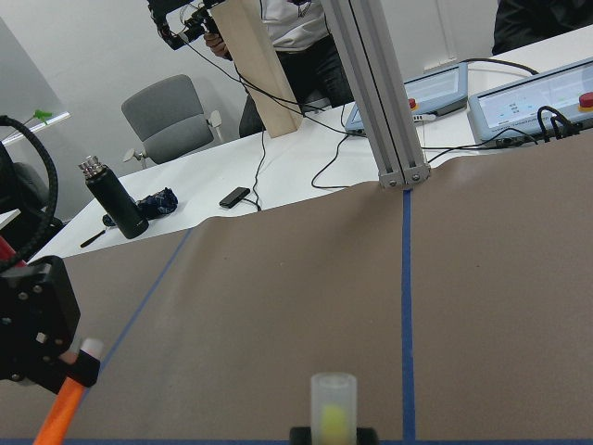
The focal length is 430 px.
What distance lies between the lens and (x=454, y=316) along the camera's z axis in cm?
40.4

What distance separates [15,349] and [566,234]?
0.49 m

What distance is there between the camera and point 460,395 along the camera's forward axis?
0.34m

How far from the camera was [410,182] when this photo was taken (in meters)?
0.60

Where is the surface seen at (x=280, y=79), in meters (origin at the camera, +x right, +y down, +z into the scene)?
(-0.048, -0.415, 1.252)

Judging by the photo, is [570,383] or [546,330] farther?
[546,330]

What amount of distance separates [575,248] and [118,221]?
1.01m

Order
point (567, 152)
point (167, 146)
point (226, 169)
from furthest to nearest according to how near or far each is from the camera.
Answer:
point (167, 146) → point (226, 169) → point (567, 152)

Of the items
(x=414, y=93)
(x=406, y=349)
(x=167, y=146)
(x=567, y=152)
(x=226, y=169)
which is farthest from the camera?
(x=167, y=146)

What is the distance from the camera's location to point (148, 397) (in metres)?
0.48

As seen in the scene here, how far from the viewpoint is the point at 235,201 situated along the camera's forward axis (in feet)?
3.45

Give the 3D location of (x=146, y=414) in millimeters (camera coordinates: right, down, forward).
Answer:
(-162, 210, 463)

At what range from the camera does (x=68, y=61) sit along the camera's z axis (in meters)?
2.73

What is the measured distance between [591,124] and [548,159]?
0.881 ft

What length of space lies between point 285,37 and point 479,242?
1299mm

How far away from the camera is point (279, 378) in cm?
43.0

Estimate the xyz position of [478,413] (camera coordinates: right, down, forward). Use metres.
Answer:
(0.139, 0.147, 0.325)

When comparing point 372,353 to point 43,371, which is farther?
point 372,353

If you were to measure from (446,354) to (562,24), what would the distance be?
1.22 meters

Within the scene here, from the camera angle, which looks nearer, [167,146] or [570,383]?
[570,383]

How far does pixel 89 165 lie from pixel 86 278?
35.9 centimetres

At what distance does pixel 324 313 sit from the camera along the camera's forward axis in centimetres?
47.6

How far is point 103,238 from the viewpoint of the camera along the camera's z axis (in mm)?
1213
